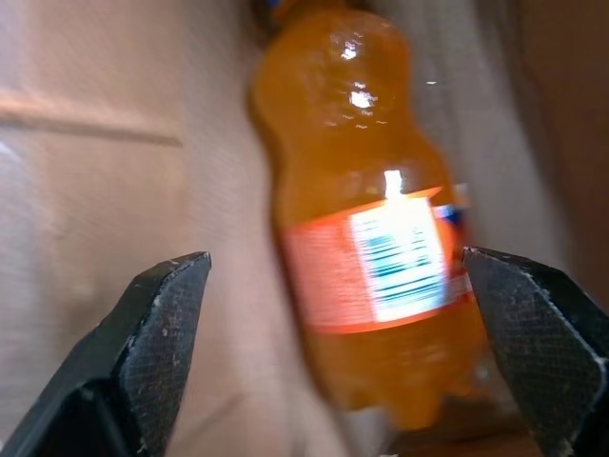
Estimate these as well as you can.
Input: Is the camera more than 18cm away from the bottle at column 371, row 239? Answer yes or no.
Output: No
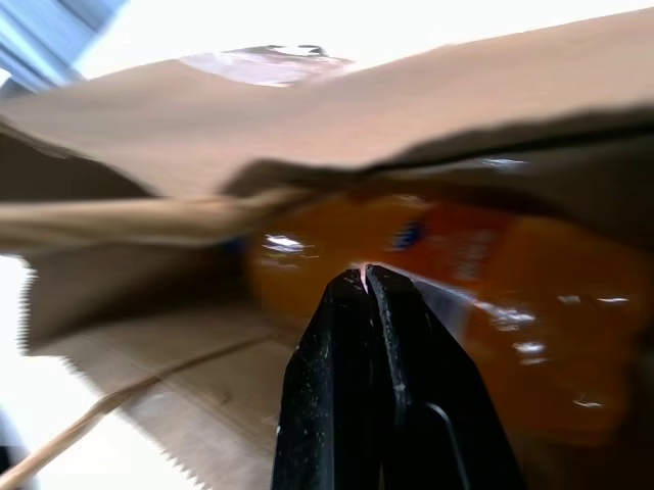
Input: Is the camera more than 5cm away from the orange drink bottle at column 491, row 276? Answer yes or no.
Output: Yes
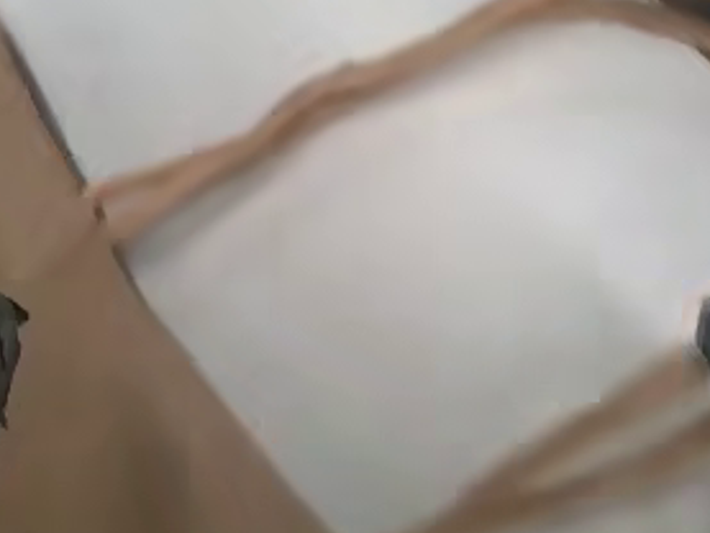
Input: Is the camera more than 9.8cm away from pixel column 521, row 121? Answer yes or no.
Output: Yes
